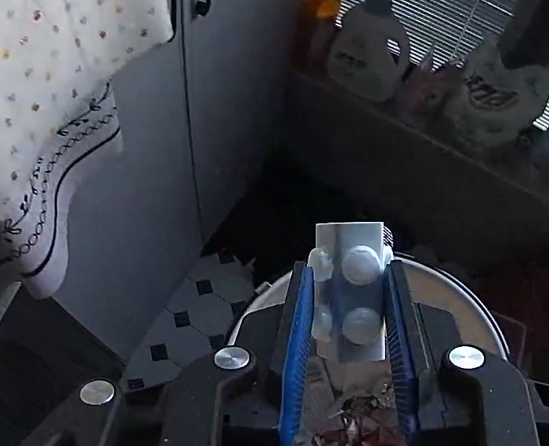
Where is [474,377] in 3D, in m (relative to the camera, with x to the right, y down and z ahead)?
(0.035, 0.029, 0.071)

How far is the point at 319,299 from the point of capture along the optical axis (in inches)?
4.87

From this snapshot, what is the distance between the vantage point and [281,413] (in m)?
0.07

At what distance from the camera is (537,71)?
68.0 cm

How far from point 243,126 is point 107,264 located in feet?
1.28

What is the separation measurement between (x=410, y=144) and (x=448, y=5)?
12.16 inches

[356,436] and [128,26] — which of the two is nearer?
[128,26]

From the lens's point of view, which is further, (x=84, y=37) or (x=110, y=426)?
(x=84, y=37)

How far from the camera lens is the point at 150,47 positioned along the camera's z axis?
1.298 ft

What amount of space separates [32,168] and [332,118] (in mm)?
754

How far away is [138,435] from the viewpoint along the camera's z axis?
7.3 cm

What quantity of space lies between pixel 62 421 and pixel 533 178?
3.203ft

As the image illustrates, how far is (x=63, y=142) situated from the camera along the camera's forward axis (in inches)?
15.94

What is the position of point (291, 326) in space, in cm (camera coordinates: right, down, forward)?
(0.3, 2.2, 9.4)

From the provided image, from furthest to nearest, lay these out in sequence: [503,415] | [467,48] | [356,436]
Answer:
[467,48] → [356,436] → [503,415]

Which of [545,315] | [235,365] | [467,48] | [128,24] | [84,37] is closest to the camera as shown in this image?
[235,365]

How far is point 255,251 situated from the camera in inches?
44.24

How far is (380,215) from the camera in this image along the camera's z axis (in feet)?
3.85

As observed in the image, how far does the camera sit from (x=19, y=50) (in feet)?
0.90

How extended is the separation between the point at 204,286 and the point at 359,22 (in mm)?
706

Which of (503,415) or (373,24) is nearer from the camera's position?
(503,415)

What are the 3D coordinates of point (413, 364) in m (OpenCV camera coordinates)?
(0.025, 0.028, 0.079)

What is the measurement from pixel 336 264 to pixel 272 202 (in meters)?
1.05
